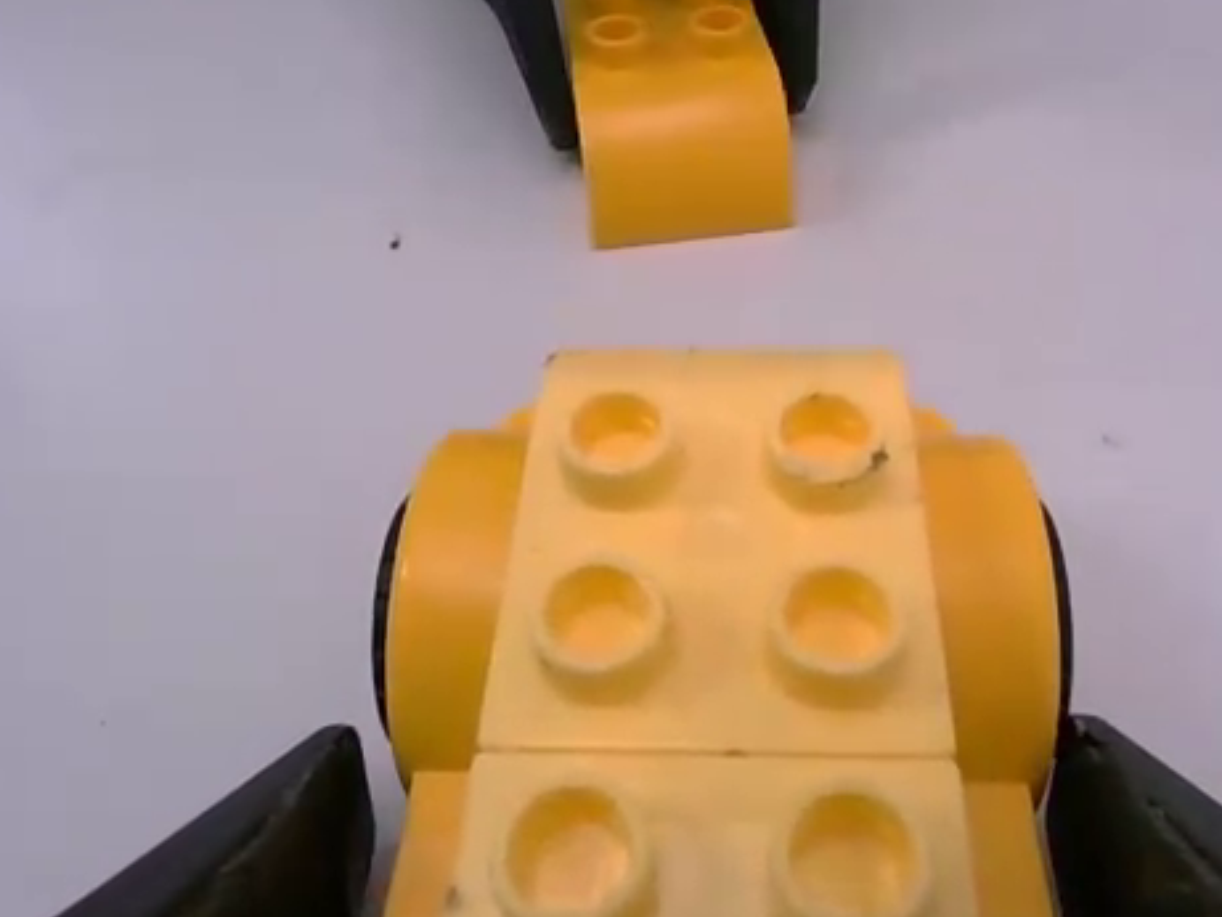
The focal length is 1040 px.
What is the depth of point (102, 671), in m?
0.115
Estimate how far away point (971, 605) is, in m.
0.085
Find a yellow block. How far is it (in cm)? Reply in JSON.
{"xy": [677, 70], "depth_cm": 16.0}
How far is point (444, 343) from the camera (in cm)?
15.0
